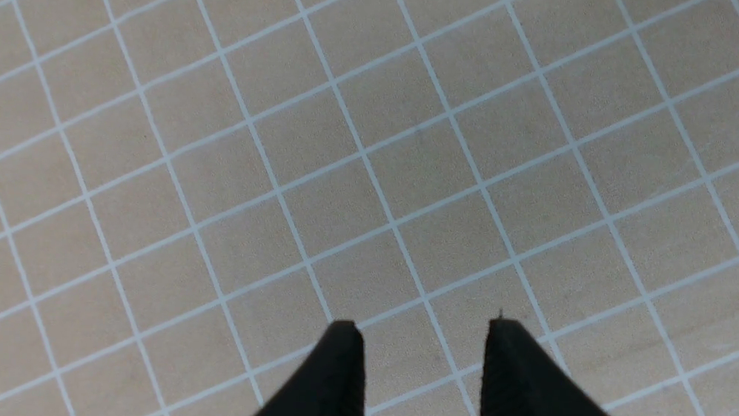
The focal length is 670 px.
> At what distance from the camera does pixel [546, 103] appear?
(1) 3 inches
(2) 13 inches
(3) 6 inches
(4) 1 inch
2
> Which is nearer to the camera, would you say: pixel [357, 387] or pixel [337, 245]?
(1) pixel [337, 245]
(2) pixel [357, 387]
2
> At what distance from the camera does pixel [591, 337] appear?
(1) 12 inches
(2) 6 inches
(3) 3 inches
1
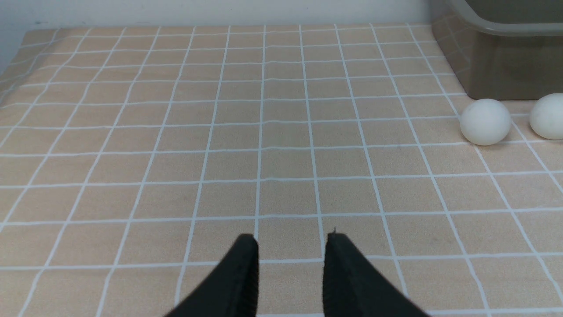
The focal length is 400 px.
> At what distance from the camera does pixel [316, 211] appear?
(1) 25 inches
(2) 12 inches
2
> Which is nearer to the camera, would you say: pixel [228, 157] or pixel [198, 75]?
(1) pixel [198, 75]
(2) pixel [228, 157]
2
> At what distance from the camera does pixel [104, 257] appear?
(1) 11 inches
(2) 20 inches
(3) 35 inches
1
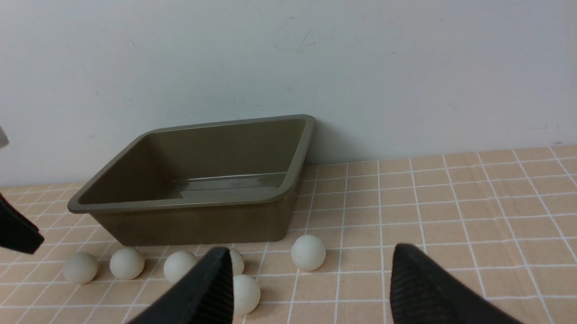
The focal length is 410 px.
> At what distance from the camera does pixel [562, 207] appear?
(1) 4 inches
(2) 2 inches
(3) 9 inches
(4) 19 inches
4
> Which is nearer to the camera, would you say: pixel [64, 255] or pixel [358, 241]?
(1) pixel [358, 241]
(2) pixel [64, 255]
1
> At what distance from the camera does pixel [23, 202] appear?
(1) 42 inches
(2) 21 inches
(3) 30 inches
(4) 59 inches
3
